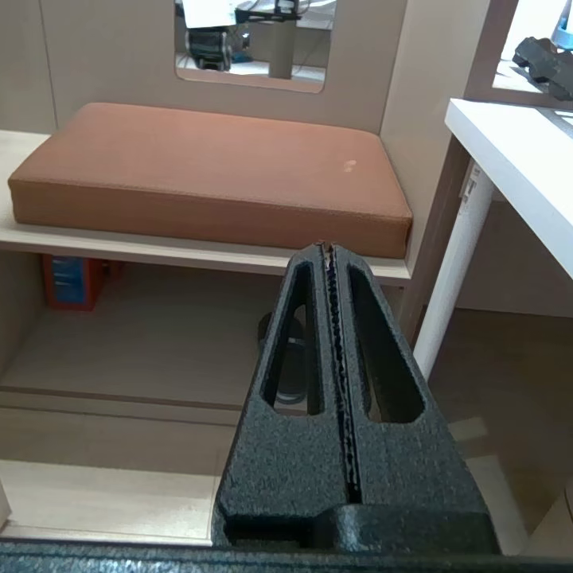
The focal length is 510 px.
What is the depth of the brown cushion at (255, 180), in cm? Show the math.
True span ~ 66.4 cm
Edge pixels: (26, 159), (402, 195)
Span in the image = sqrt((402 - 26)**2 + (195 - 159)**2) = 378 px
Distance = focal length * true span / span in the image = 510 * 66.4 / 378 = 89.6 cm
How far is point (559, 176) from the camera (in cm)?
48.1
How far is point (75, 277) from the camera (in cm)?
117.6
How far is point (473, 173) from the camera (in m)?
0.681
